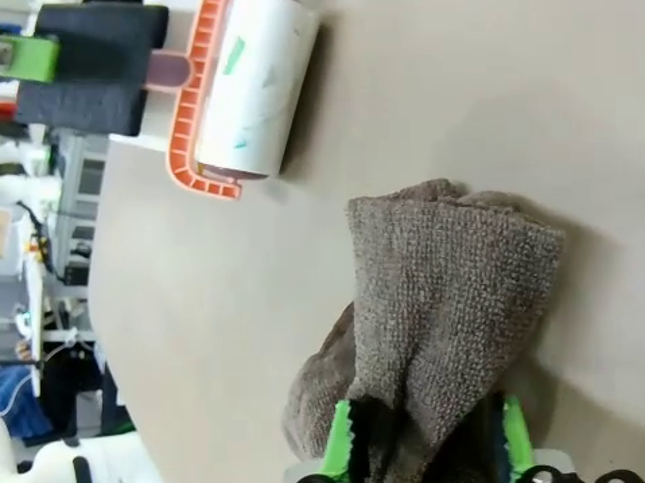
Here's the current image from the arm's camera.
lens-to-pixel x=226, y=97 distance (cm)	26.3
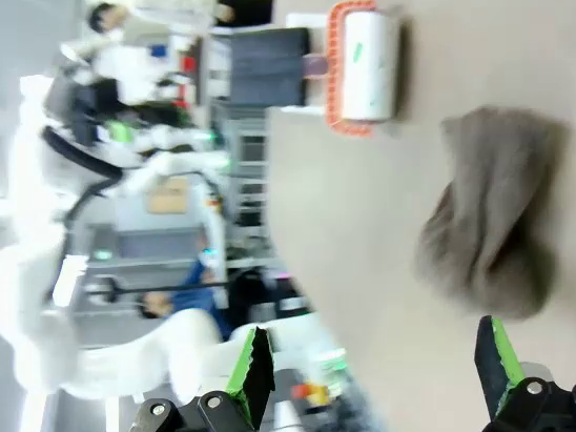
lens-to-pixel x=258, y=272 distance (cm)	254.6
